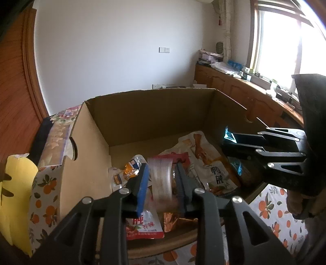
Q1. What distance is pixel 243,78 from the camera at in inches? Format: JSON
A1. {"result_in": 49.6}

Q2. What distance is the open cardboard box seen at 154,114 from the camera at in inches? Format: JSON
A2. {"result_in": 10.4}

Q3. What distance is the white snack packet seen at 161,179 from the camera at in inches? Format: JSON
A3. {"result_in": 4.2}

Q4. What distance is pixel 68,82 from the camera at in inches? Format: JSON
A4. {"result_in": 50.3}

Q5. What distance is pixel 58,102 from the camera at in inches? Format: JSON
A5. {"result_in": 53.8}

